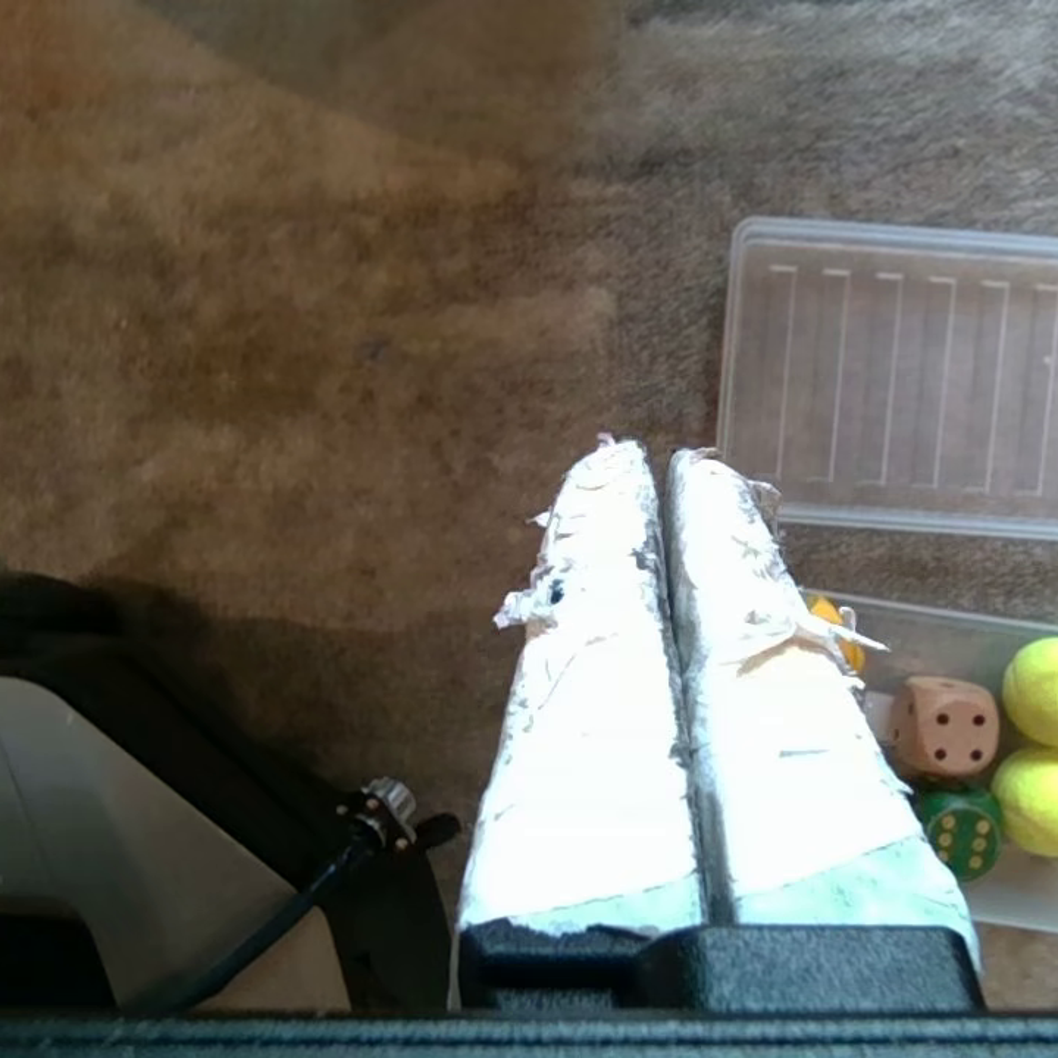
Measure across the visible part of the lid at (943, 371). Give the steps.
Actual span ≈ 18.6 cm
Edge pixels: (932, 531), (954, 230)
Span in pixels = √((954 − 932)² + (531 − 230)²) = 302 px
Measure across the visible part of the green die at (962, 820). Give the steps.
Actual span ≈ 5.4 cm
Edge pixels: (947, 790), (987, 871)
Span in pixels = √((987 − 947)² + (871 − 790)²) = 90 px
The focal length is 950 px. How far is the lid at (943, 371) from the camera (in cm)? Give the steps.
Distance from the camera = focal length × actual span / span in pixels = 950 × 18.6 / 302 = 58.5 cm
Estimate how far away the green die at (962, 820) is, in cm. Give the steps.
Distance from the camera = focal length × actual span / span in pixels = 950 × 5.4 / 90 = 57.0 cm
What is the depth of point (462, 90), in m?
0.587
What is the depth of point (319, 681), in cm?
62.2
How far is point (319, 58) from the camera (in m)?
0.588
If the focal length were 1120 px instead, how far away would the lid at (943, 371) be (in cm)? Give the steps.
Distance from the camera = focal length × actual span / span in pixels = 1120 × 18.6 / 302 = 69.0 cm
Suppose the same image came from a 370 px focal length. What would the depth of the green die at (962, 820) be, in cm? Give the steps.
Distance from the camera = focal length × actual span / span in pixels = 370 × 5.4 / 90 = 22.2 cm
